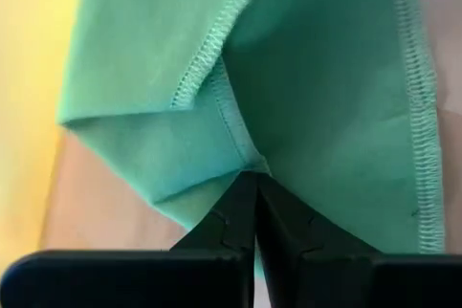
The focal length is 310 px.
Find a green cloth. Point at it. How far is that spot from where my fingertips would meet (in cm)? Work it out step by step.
Where the fingertips would meet: pixel (253, 192), depth ≈ 11.0 cm
Green cloth: pixel (249, 65), depth ≈ 10.1 cm
Forward = object depth - fingertip depth = 10.1 - 11.0 = -0.9 cm
Right of the fingertips ≈ -0.2 cm
Down from the fingertips ≈ -4.3 cm
Distance = √(forward² + right² + down²) = √((-0.9)² + (-0.2)² + (-4.3)²) = 4.4 cm
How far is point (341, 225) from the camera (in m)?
0.096
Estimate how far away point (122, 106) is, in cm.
10.3
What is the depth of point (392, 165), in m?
0.088
